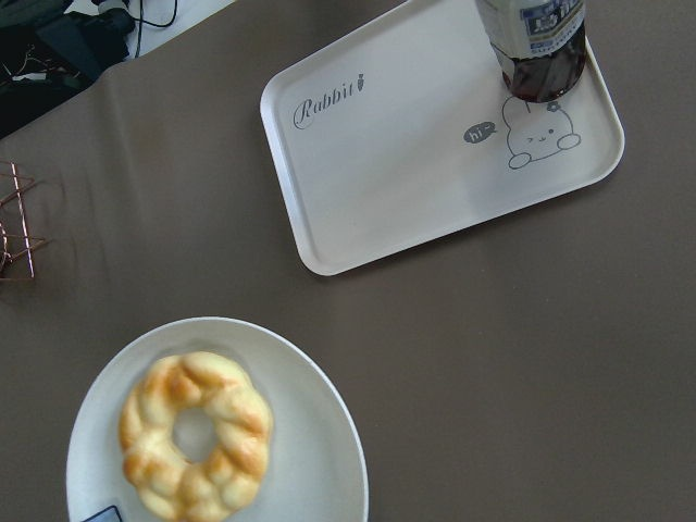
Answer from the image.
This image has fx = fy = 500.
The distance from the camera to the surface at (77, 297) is 66.1 cm.
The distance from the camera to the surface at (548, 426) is 42.3 cm.
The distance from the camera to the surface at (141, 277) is 61.5 cm.
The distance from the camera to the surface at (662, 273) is 39.2 cm.
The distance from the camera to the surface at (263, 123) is 53.4 cm.
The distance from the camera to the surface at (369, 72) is 49.7 cm.
